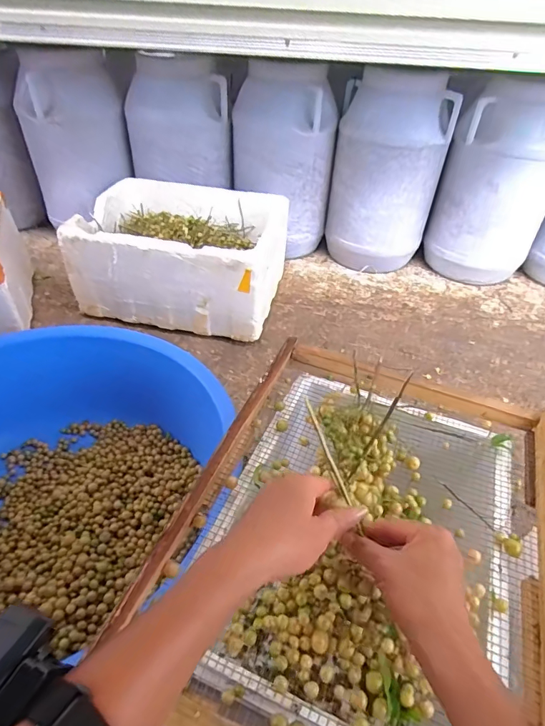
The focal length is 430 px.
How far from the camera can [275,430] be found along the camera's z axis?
0.688 meters

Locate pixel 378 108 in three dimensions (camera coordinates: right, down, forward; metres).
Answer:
(0.346, -0.829, 1.393)

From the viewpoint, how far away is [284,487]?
0.364m

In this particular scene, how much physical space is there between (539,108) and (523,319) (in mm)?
649

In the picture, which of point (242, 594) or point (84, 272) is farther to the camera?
point (84, 272)

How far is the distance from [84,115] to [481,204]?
1.308 meters

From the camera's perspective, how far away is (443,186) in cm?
149.0

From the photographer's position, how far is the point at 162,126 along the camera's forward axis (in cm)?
135.3

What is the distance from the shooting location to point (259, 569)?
305 millimetres

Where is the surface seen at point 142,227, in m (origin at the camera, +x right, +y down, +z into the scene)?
(-0.414, -0.432, 1.363)

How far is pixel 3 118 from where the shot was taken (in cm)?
136.8

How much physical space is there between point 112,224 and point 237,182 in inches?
19.05

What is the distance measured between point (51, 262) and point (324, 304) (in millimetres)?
968

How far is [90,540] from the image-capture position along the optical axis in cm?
78.7

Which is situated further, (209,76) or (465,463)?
(209,76)

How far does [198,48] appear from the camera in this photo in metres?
1.320

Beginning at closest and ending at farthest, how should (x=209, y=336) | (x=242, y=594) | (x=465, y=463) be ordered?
(x=242, y=594) < (x=465, y=463) < (x=209, y=336)

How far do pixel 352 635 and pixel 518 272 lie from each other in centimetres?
164.3

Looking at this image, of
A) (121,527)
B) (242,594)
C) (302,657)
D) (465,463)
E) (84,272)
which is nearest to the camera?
(242,594)

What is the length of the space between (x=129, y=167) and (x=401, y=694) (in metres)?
1.621

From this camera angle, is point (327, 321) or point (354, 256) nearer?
point (327, 321)

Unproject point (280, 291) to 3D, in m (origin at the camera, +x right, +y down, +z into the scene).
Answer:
(0.029, -0.254, 1.526)

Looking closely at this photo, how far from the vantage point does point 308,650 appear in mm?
467
